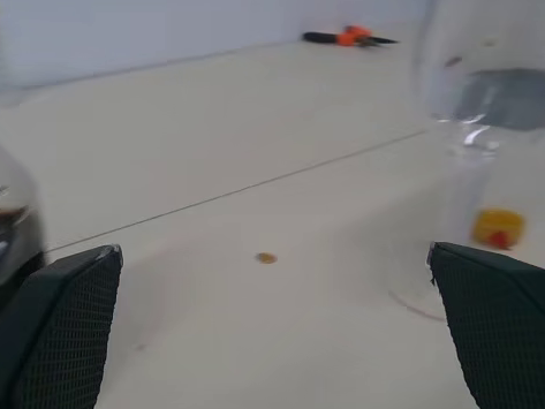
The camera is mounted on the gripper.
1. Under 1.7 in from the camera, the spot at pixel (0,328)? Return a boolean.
False
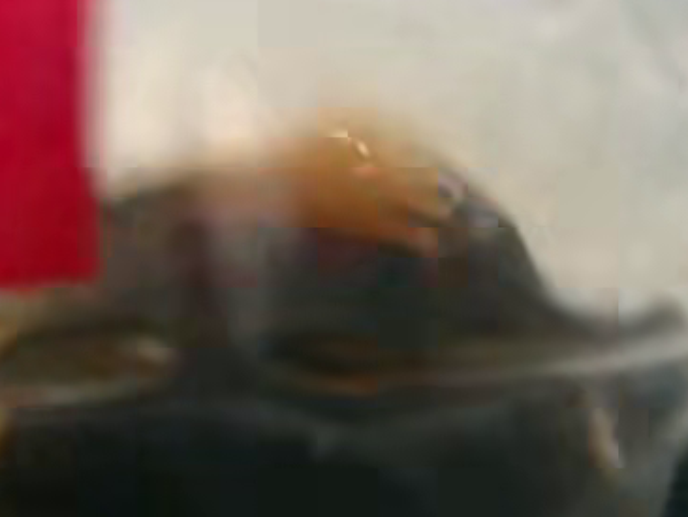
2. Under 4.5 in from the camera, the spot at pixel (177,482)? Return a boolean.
True
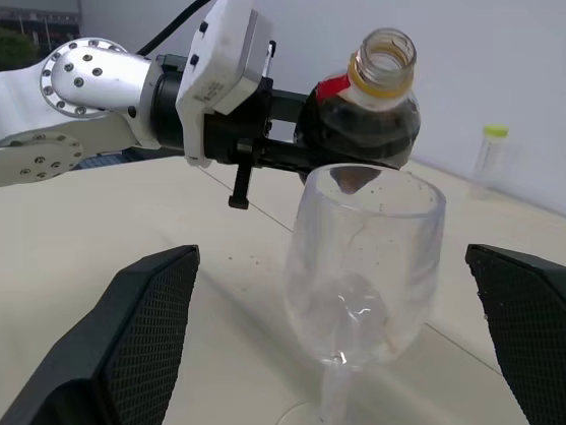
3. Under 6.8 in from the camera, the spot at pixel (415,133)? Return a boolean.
False
